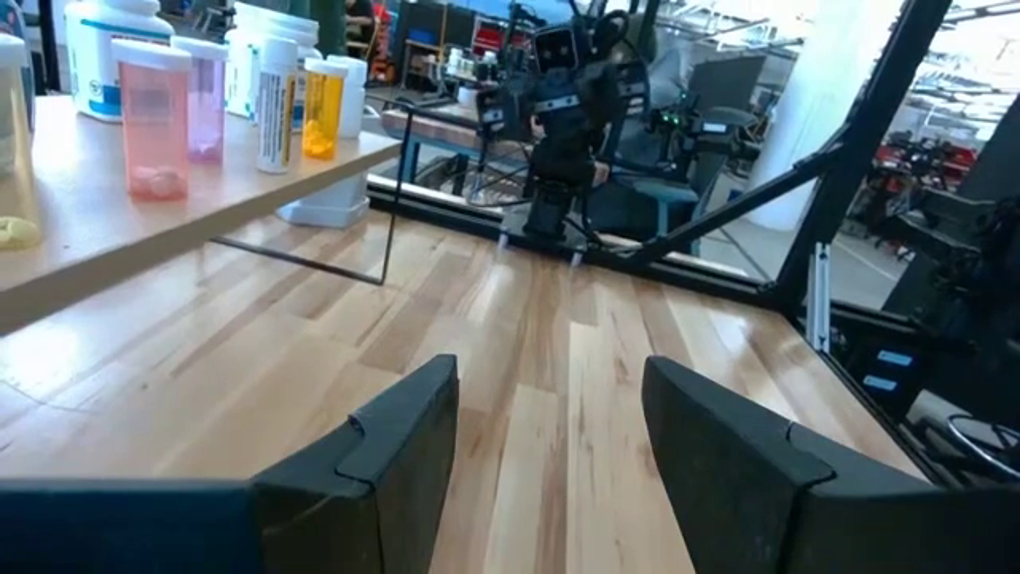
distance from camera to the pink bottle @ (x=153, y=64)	20.2 cm
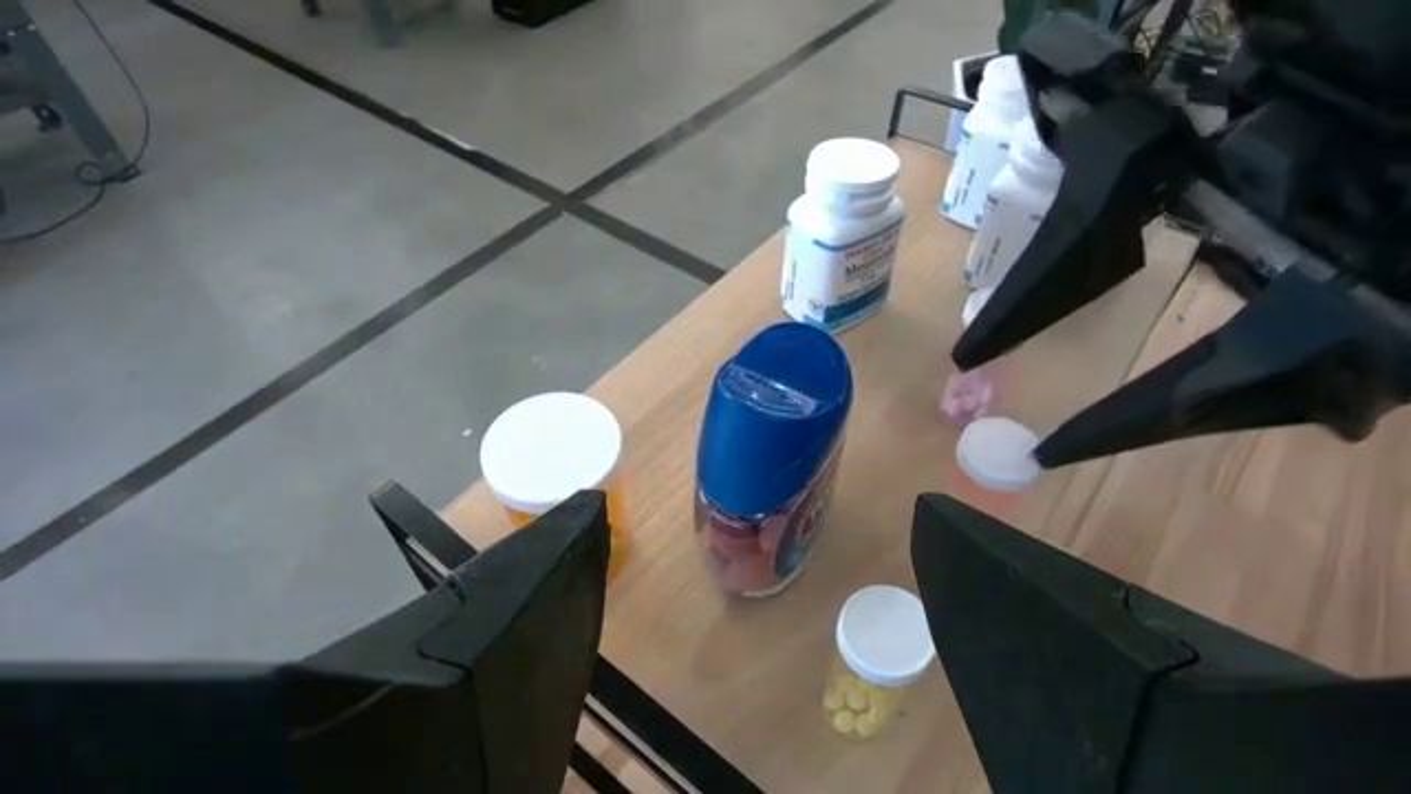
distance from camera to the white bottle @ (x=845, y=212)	31.2 cm
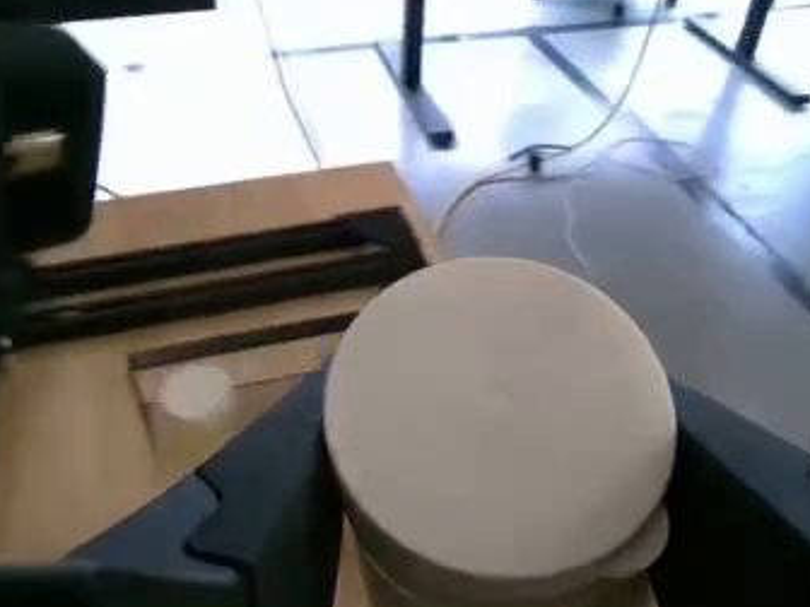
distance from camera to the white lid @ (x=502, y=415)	8.3 cm
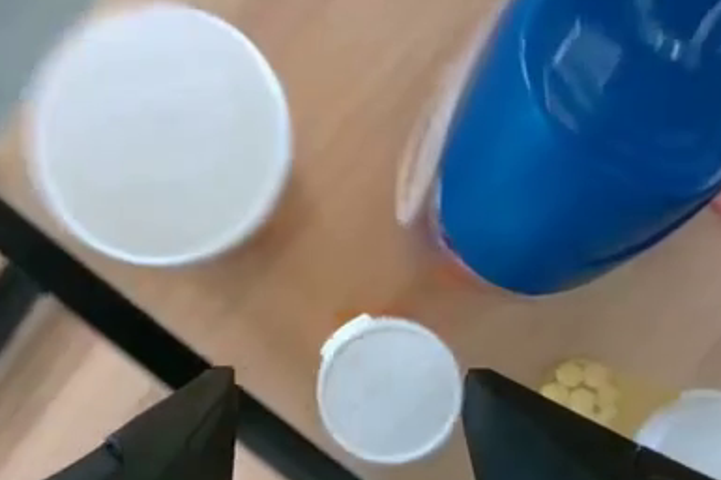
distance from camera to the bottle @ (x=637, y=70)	7.8 cm
